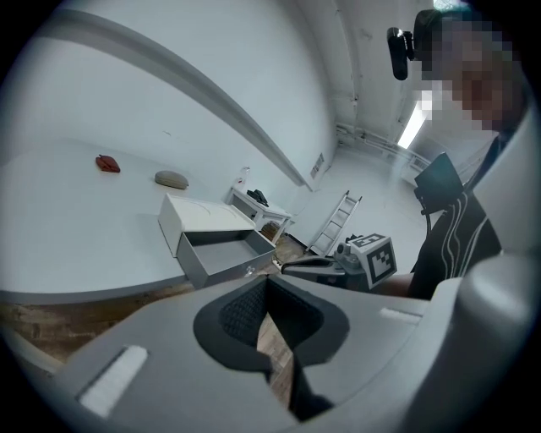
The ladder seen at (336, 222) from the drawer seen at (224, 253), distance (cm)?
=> 334.0 centimetres
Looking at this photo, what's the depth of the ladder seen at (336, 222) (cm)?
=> 310.1 centimetres
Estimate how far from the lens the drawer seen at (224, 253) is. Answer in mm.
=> 319 millimetres
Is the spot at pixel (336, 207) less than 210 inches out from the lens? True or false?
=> true
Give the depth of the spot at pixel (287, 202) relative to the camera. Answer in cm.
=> 294.1 centimetres
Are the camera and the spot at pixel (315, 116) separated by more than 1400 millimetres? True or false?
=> true
